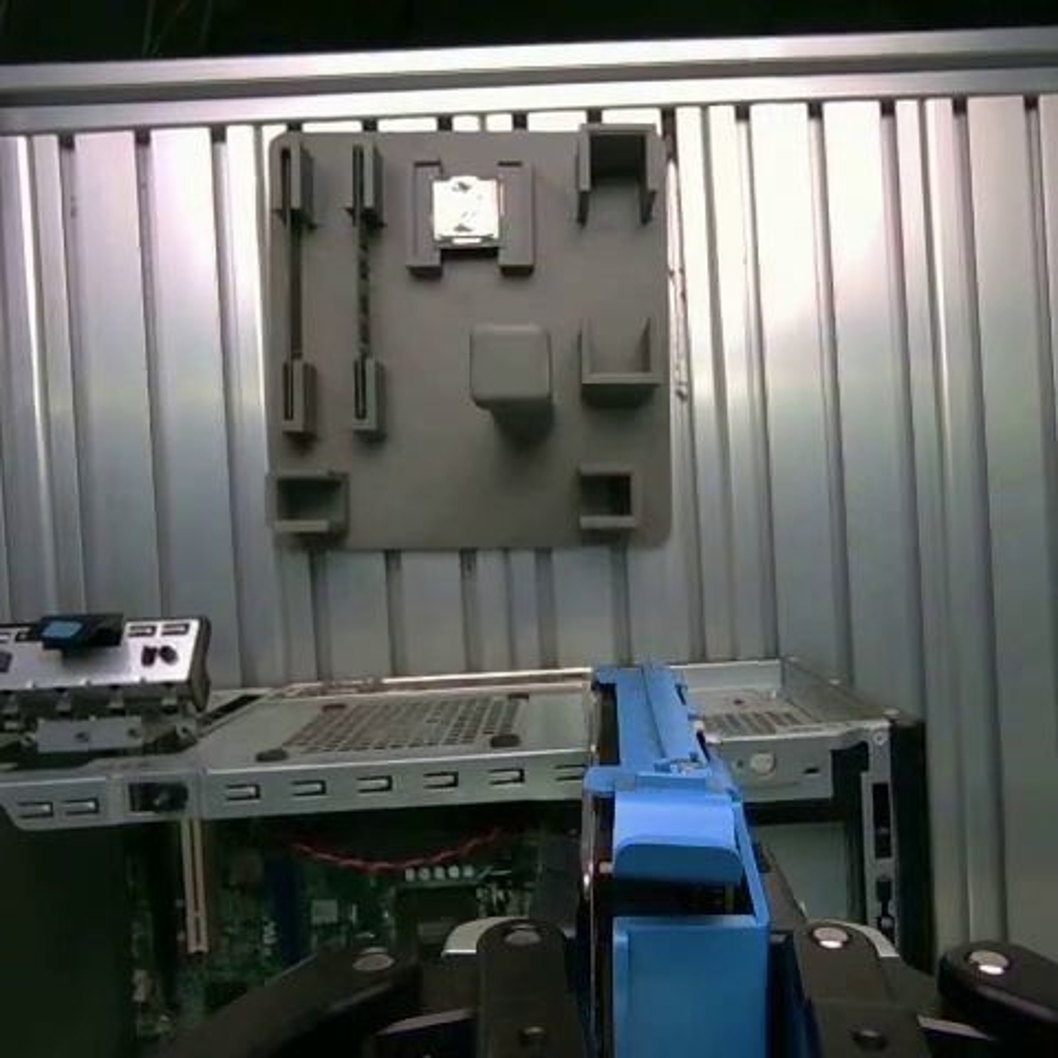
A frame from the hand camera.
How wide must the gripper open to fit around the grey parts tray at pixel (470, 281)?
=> 20.1 cm.
